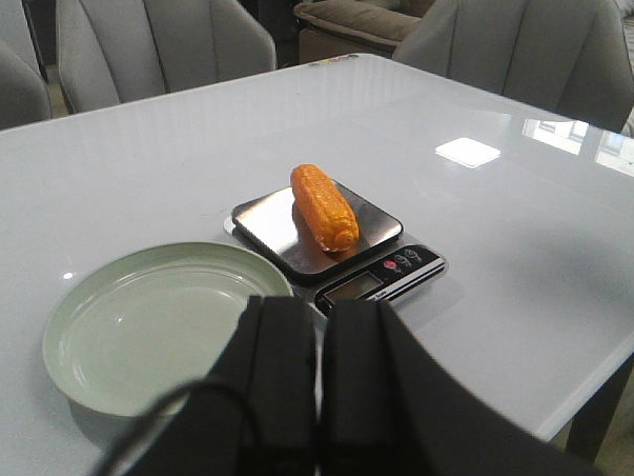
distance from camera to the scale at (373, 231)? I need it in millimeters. ~515 mm.
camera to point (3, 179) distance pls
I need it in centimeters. ~65.7 cm.
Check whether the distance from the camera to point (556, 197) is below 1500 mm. Yes.
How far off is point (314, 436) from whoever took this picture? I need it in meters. ~0.079 m.
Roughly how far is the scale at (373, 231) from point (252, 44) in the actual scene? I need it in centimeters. ~80.8 cm.
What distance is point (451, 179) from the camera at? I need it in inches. ~26.7 in.
